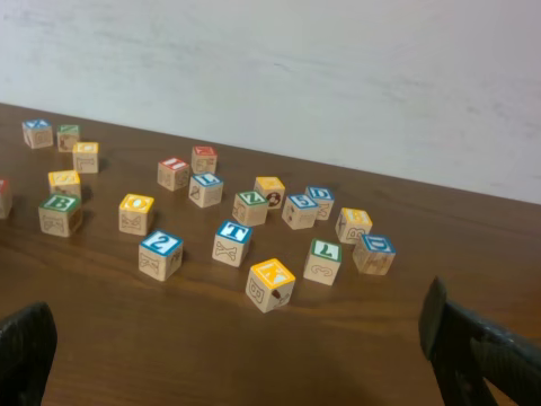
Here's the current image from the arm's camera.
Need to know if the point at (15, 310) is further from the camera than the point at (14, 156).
no
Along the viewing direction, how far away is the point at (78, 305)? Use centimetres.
28.3
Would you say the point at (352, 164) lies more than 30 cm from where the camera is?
yes
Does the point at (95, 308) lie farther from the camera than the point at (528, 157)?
no
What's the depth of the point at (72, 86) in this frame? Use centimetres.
57.2
